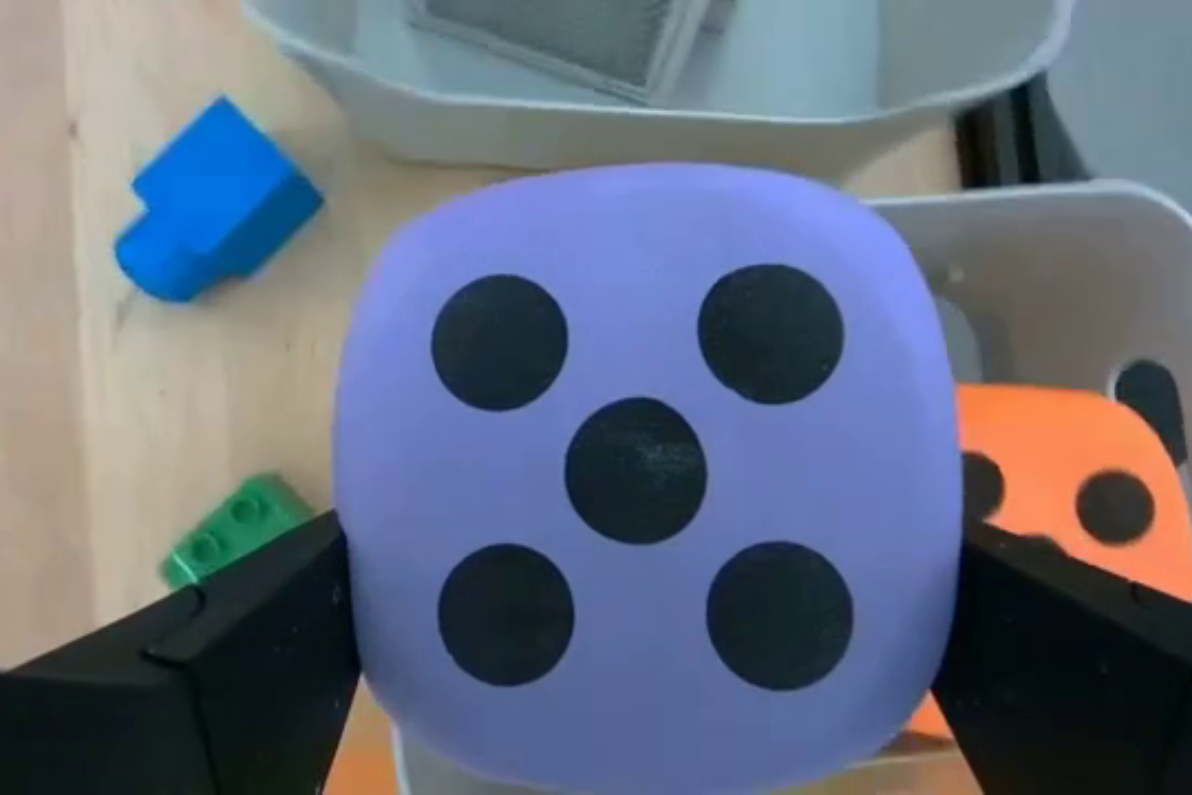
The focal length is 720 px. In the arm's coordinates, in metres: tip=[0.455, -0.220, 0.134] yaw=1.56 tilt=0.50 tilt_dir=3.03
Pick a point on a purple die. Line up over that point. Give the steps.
Purple die: at (641, 469)
Where the gripper would land: (629, 523)
Gap right in the image ≈ -0.002 m
Gap up in the image ≈ 0.008 m
Image right, in the arm's axes = (cos(yaw), sin(yaw)) = (cos(1.56), sin(1.56)) = (0.011, 1.000)
Image up, in the arm's axes = (-sin(yaw), cos(yaw)) = (-1.000, 0.011)
Move = gap right * image right + gap up * image up = -0.002 * (0.011, 1.000) + 0.008 * (-1.000, 0.011) = (-0.008, -0.002) m
Target = tip + move = (0.455, -0.220) + (-0.008, -0.002) = (0.447, -0.222) m
Length of the move = sqrt((-0.008)^2 + (-0.002)^2) = 0.008 m
Lined up before the move (within 0.02 m)? 0.008 < 0.02, so yes
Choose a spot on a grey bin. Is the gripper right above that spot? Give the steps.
Grey bin: at (1111, 288)
Where the gripper would land: (629, 523)
Gap right in the image ≈ 0.140 m
Gap up in the image ≈ 0.060 m
Image right, in the arm's axes = (cos(yaw), sin(yaw)) = (cos(1.56), sin(1.56)) = (0.011, 1.000)
Image up, in the arm's axes = (-sin(yaw), cos(yaw)) = (-1.000, 0.011)
Move = gap right * image right + gap up * image up = 0.140 * (0.011, 1.000) + 0.060 * (-1.000, 0.011) = (-0.058, 0.141) m
Target = tip + move = (0.455, -0.220) + (-0.058, 0.141) = (0.397, -0.079) m
Length of the move = sqrt((-0.058)^2 + 0.141^2) = 0.152 m
Lined up (within 0.02 m)? 0.152 >= 0.02, so no
